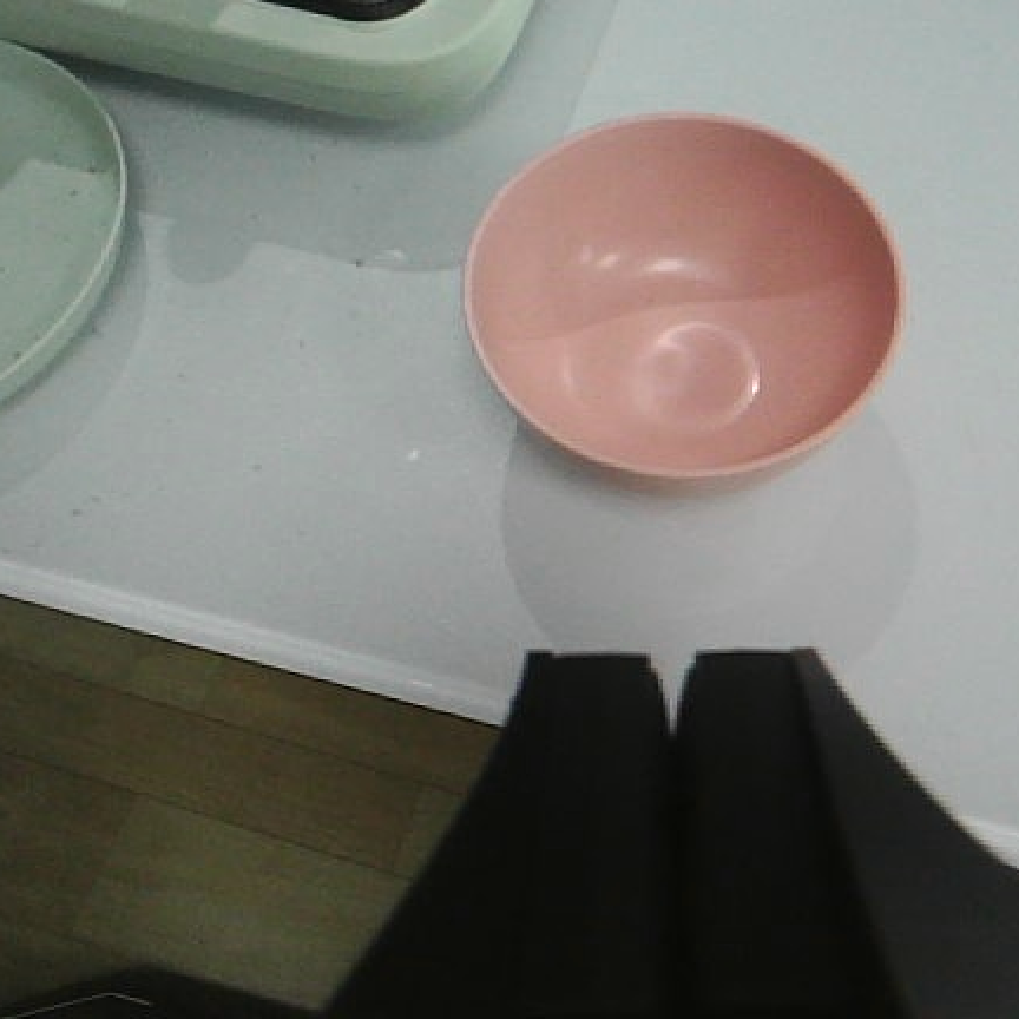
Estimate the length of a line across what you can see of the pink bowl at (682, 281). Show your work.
Actual span ≈ 13.4 cm
Edges: (465, 297), (899, 297)
Span in pixels = 899 - 465 = 434 px
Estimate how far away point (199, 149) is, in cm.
45.0
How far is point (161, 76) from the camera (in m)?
0.466
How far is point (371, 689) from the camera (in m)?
0.355
